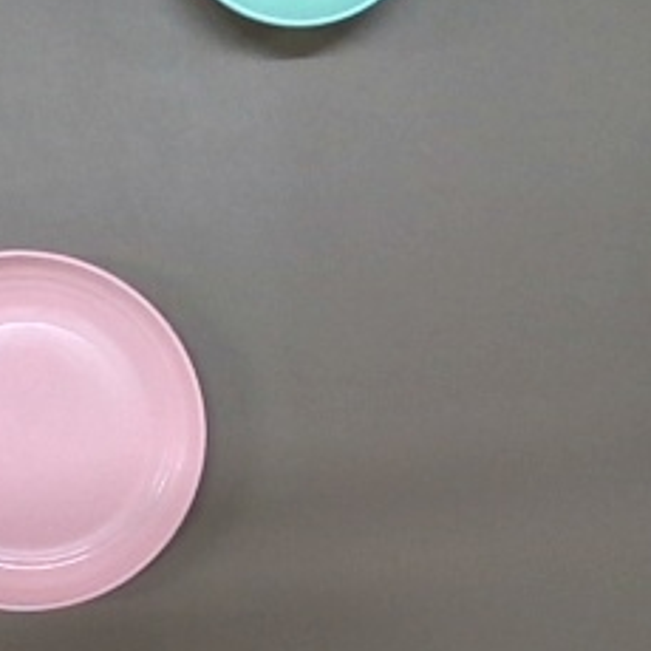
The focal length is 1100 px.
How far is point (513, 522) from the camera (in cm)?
63.0
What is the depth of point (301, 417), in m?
0.621
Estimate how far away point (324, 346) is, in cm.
61.5
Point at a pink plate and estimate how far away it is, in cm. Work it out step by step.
Pixel: (18, 428)
Opposite edges: (24, 253), (24, 609)
Span in the image = 609 - 253 = 356 px
Real span ≈ 19.7 cm
Depth = focal length * real span / span in the image = 1100 * 19.7 / 356 = 60.9 cm
